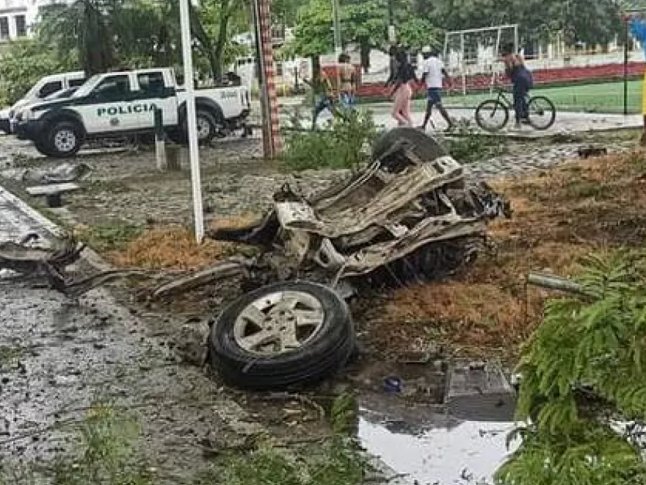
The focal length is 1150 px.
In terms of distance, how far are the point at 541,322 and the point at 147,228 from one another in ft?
32.2

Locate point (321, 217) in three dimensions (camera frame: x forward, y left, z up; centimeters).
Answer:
(820, 1, 17)

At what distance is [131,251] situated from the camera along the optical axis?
34.9ft

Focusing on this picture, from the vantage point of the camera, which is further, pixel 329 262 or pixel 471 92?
pixel 471 92

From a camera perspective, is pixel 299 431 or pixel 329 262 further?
pixel 329 262

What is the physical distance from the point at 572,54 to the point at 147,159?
1847 inches

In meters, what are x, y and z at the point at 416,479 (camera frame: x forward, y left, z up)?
(4.90, -0.40, -1.00)

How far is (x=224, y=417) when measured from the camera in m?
5.75

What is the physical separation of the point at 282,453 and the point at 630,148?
12144 millimetres

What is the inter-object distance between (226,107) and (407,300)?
2015 cm

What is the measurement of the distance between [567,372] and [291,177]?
14252 millimetres

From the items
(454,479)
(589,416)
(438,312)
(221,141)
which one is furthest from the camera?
(221,141)

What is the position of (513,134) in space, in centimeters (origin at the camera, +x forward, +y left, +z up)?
(2198, -358, 204)

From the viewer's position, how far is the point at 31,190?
17543mm

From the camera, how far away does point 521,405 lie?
2835 mm

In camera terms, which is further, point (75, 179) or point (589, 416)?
point (75, 179)

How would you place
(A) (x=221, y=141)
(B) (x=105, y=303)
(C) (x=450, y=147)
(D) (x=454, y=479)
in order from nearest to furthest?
(D) (x=454, y=479) < (B) (x=105, y=303) < (C) (x=450, y=147) < (A) (x=221, y=141)

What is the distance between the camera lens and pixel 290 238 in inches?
307

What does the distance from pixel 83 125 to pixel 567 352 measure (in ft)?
80.4

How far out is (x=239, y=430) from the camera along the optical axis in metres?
5.54

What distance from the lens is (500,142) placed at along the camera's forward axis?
791 inches

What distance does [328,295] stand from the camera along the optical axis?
21.4ft

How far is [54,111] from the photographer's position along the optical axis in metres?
25.8
